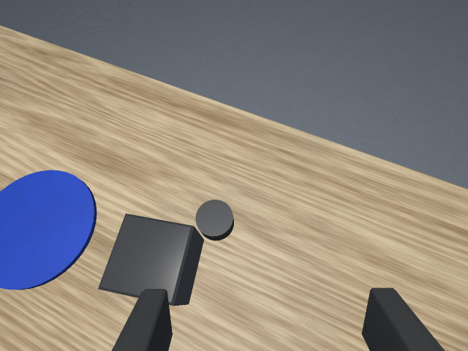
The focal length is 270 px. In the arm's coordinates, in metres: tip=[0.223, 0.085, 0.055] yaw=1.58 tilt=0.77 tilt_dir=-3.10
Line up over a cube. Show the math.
Cube: at (153, 259)
Going straight down, the gripper lands at: (258, 306)
Gap right in the picture: about -0.057 m
Gap up in the picture: about 0.024 m
Picture right, in the arm's axes = (cos(yaw), sin(yaw)) = (cos(1.58), sin(1.58)) = (-0.009, 1.000)
Picture up, in the arm's axes = (-sin(yaw), cos(yaw)) = (-1.000, -0.009)
Move = gap right * picture right + gap up * picture up = -0.057 * (-0.009, 1.000) + 0.024 * (-1.000, -0.009) = (-0.023, -0.057) m
Goal = tip + move = (0.223, 0.085) + (-0.023, -0.057) = (0.200, 0.028) m
Length of the move = sqrt((-0.023)^2 + (-0.057)^2) = 0.061 m
Lined up before the move (within 0.02 m)? 0.061 >= 0.02, so no
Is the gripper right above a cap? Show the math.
Cap: at (215, 219)
Going straight down, the gripper lands at: (258, 306)
Gap right in the picture: about -0.028 m
Gap up in the picture: about 0.052 m
Picture right, in the arm's axes = (cos(yaw), sin(yaw)) = (cos(1.58), sin(1.58)) = (-0.009, 1.000)
Picture up, in the arm's axes = (-sin(yaw), cos(yaw)) = (-1.000, -0.009)
Move = gap right * picture right + gap up * picture up = -0.028 * (-0.009, 1.000) + 0.052 * (-1.000, -0.009) = (-0.052, -0.028) m
Goal = tip + move = (0.223, 0.085) + (-0.052, -0.028) = (0.171, 0.057) m
Length of the move = sqrt((-0.052)^2 + (-0.028)^2) = 0.059 m
Lined up (within 0.02 m)? 0.059 >= 0.02, so no
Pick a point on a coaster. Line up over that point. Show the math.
Coaster: at (43, 227)
Going straight down, the gripper lands at: (258, 306)
Gap right in the picture: about -0.154 m
Gap up in the picture: about 0.051 m
Picture right, in the arm's axes = (cos(yaw), sin(yaw)) = (cos(1.58), sin(1.58)) = (-0.009, 1.000)
Picture up, in the arm's axes = (-sin(yaw), cos(yaw)) = (-1.000, -0.009)
Move = gap right * picture right + gap up * picture up = -0.154 * (-0.009, 1.000) + 0.051 * (-1.000, -0.009) = (-0.050, -0.154) m
Goal = tip + move = (0.223, 0.085) + (-0.050, -0.154) = (0.173, -0.069) m
Length of the move = sqrt((-0.050)^2 + (-0.154)^2) = 0.162 m
Lined up before the move (within 0.02 m)? 0.162 >= 0.02, so no
